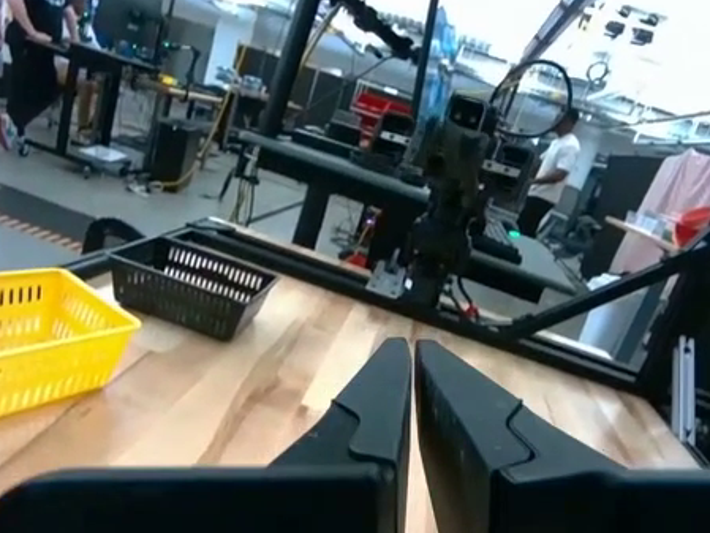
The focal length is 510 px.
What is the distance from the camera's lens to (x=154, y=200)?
164.07 inches

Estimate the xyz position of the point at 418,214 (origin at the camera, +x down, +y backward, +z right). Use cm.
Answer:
(-11.0, -108.5, 13.4)

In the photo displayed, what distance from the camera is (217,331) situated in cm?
51.7

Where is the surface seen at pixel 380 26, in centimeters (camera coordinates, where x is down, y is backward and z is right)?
(-59.7, -127.3, 6.3)

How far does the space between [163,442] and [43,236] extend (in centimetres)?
294.8

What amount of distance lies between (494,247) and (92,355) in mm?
882

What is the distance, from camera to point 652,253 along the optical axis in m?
3.044

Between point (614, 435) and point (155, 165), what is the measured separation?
455.9 cm

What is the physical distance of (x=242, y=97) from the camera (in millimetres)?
4947

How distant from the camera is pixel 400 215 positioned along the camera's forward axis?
1100 millimetres

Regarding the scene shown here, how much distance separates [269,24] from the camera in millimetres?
4755

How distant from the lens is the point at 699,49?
12.987 feet

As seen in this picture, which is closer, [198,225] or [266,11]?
[198,225]

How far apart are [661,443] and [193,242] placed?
2.280ft

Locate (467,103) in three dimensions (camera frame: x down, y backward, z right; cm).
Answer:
(-19.2, -60.1, 13.2)

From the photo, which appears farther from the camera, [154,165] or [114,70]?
[154,165]

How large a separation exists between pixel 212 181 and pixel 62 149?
1.346 metres

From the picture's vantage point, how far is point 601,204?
4.279 metres

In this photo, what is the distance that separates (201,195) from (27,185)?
1460 mm

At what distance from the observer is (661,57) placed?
407.0 centimetres

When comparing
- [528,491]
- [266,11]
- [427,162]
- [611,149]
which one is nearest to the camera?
[528,491]

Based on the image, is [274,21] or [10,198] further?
[274,21]

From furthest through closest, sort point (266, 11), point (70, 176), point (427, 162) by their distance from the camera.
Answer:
1. point (266, 11)
2. point (70, 176)
3. point (427, 162)
